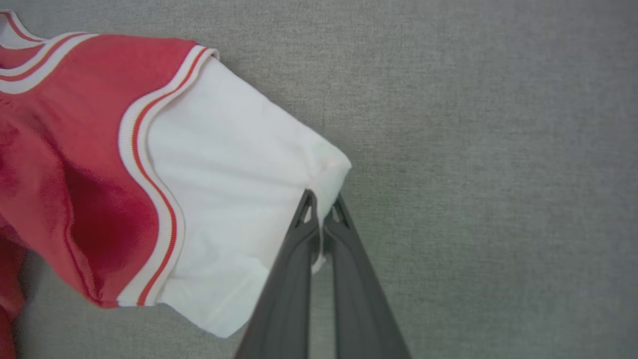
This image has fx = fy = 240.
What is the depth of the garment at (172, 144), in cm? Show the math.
True size ≈ 15.6 cm
Opposite edges: (166, 303), (177, 39)
Size in the image = sqrt((177 - 166)^2 + (303 - 39)^2) = 264 px
Distance = focal length * true size / size in the image = 240 * 15.6 / 264 = 14.2 cm
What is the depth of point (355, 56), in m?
0.14
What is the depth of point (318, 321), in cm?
13.7
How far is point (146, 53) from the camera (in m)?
0.14
